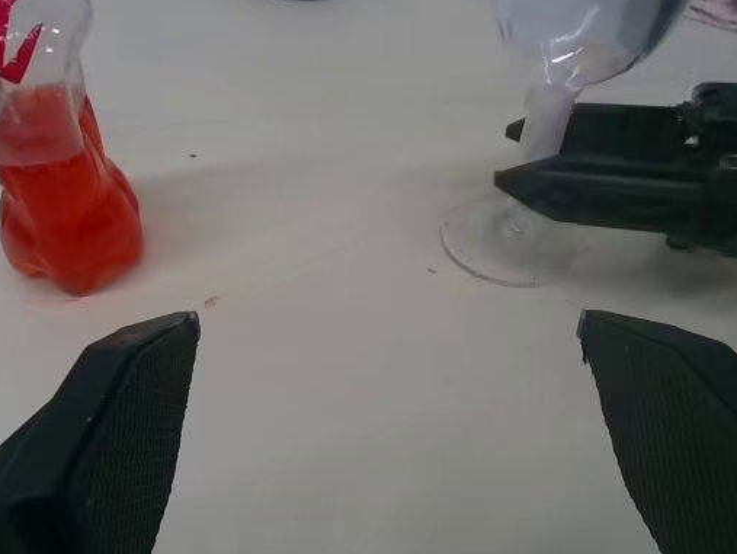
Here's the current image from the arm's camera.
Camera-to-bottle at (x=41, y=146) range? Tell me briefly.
That's 19.0 cm.

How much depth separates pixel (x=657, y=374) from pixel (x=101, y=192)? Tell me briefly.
Pixel (x=101, y=192) is 13.6 cm farther back.

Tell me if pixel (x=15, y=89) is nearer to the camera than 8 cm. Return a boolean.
False

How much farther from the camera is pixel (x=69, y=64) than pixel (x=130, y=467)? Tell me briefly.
11.4 cm behind.

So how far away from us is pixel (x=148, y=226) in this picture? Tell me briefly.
The depth is 28.5 cm.

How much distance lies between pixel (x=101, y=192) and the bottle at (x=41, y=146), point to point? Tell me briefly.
About 3.1 cm apart.

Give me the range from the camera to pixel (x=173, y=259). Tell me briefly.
Roughly 27.0 cm from the viewpoint.

